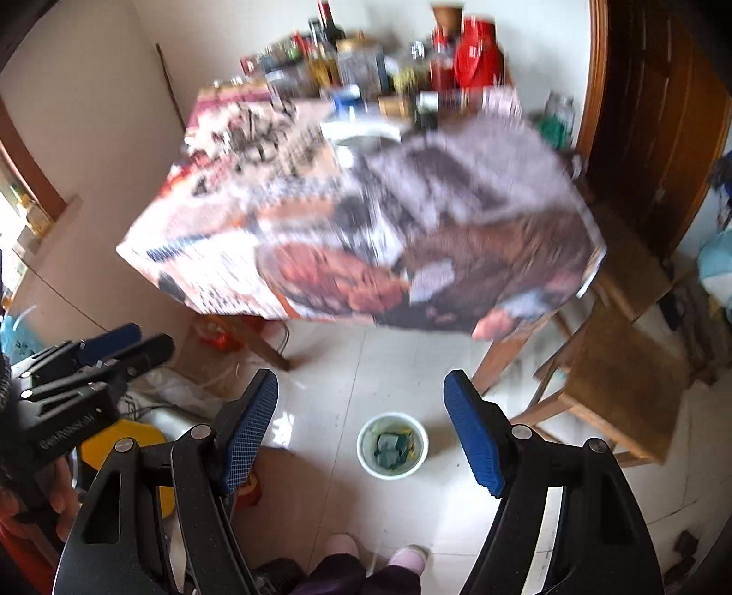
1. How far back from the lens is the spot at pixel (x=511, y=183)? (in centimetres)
29 centimetres.
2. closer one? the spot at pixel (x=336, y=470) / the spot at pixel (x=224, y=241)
The spot at pixel (x=224, y=241).
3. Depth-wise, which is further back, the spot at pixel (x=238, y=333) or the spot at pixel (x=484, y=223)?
The spot at pixel (x=238, y=333).
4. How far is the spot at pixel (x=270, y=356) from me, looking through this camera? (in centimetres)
89 centimetres.
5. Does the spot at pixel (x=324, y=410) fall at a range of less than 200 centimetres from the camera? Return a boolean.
True
